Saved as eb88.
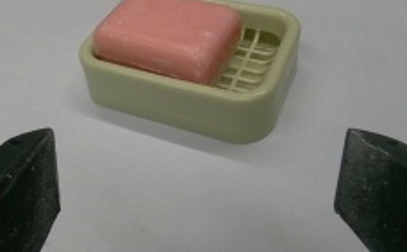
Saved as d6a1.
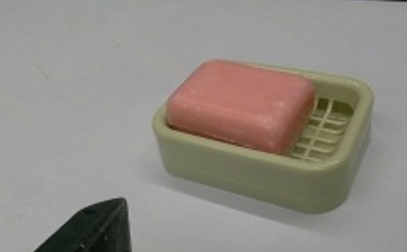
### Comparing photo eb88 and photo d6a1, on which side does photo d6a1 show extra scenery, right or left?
left

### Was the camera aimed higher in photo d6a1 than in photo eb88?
yes

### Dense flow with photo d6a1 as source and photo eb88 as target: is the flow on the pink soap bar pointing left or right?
left

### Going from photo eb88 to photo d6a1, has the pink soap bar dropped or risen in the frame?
dropped

